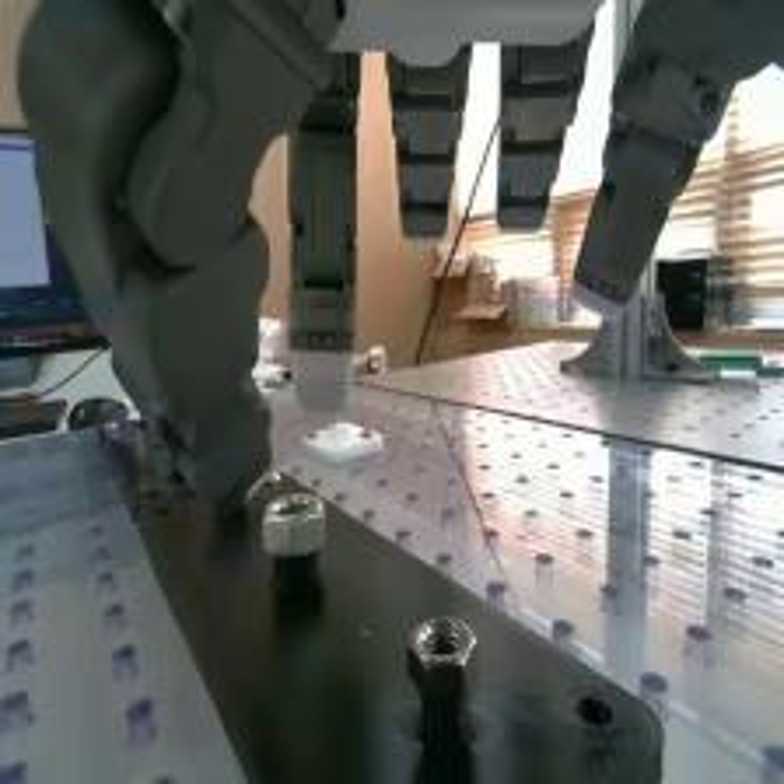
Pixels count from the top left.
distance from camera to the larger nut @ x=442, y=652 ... 10 centimeters
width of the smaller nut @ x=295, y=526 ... 2 centimeters
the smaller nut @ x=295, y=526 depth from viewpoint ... 14 centimeters
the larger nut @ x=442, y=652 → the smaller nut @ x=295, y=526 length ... 6 centimeters
